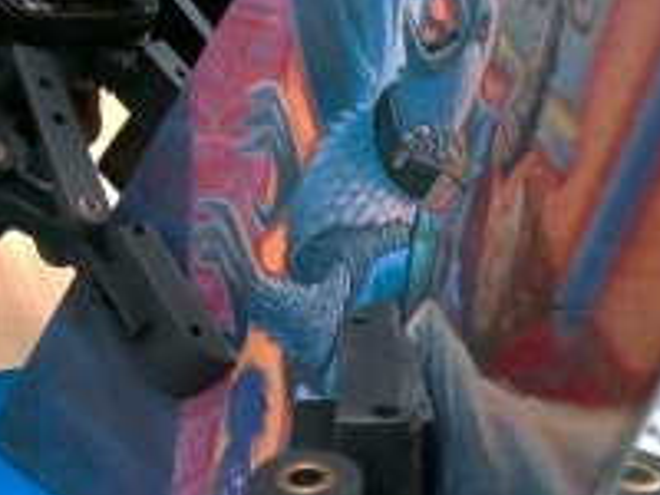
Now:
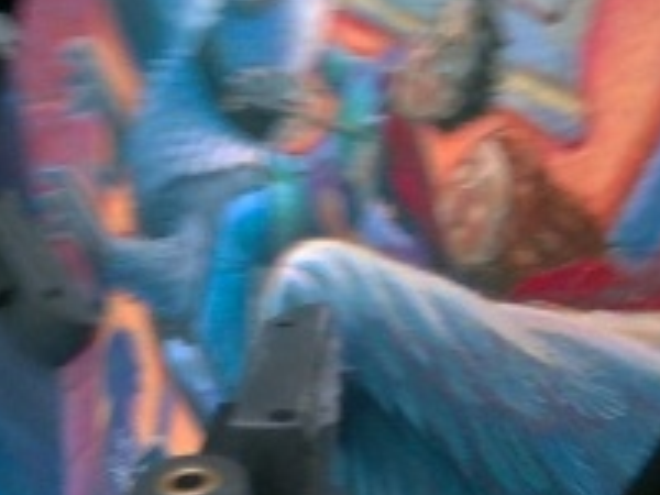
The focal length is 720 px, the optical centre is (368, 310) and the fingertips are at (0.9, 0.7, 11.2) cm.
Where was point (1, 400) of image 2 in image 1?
[108, 417]
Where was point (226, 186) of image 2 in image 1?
[374, 240]
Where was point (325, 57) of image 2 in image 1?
[471, 112]
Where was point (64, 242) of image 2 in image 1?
[207, 272]
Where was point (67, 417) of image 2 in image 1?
[182, 444]
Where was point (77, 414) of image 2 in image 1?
[193, 442]
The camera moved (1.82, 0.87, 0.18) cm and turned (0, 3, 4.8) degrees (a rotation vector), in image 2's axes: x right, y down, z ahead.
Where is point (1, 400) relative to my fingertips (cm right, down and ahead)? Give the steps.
Same point in image 1: (108, 417)
Lens distortion: small
With the camera's turn undone = (108, 417) rotated by (0, -3, -4.8) degrees = (75, 443)
Parallax in x = 75 − 1 = 74 px
Pixels from centre = 75 − 368 = -293 px
Depth = (focal length × move right − pixels from centre × move ahead) ÷ parallax = (720 × 1.82 − (-293) × 0.18) ÷ 74 = (1310.4 − (-52.74)) ÷ 74 = 1363.14 ÷ 74 = 18.4 cm
Right of the camera = (x − centre x) × depth ÷ focal length = (1 − 368) × 18.4 ÷ 720 = -9.4 cm
Down from the camera = (y − centre y) × depth ÷ focal length = (400 − 310) × 18.4 ÷ 720 = 2.3 cm
From the fingertips = (right, down, depth) − fingertips = (-9.4, 2.3, 18.4) − (0.9, 0.7, 11.2) = (-10.3, 1.6, 7.2) cm
Between the fingers? no
